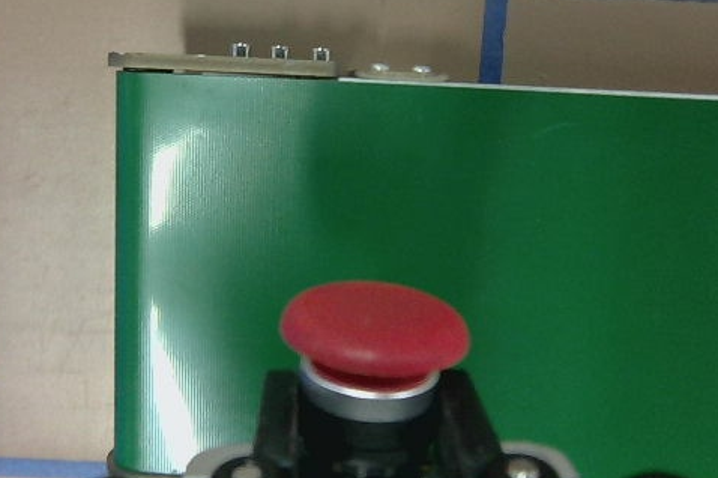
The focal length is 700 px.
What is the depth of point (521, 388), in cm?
25.9
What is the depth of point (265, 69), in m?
0.243
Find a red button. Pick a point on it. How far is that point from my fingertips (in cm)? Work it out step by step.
Where the fingertips would meet: pixel (376, 412), depth ≈ 16.0 cm
Red button: pixel (376, 335), depth ≈ 14.6 cm
Ahead = object depth - fingertip depth = 14.6 - 16.0 = -1.4 cm
Right of the fingertips ≈ -0.1 cm
Down from the fingertips ≈ -2.1 cm
Distance = √(ahead² + right² + down²) = √((-1.4)² + (-0.1)² + (-2.1)²) = 2.5 cm
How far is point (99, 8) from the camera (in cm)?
31.0
